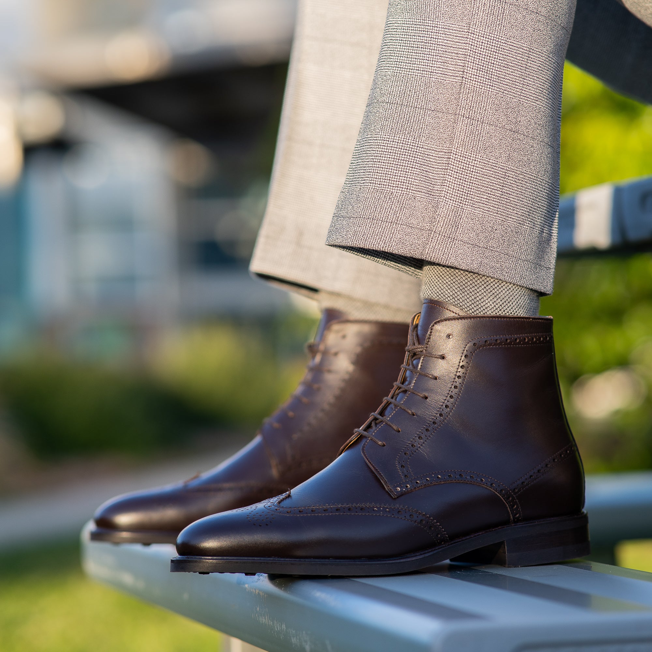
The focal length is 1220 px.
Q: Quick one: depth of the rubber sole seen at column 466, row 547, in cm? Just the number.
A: 85.6
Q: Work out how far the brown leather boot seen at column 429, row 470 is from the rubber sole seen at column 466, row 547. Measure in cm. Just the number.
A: 6.1
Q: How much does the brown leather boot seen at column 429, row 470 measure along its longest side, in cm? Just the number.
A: 30.0
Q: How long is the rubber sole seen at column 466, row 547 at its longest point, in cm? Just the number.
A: 29.5
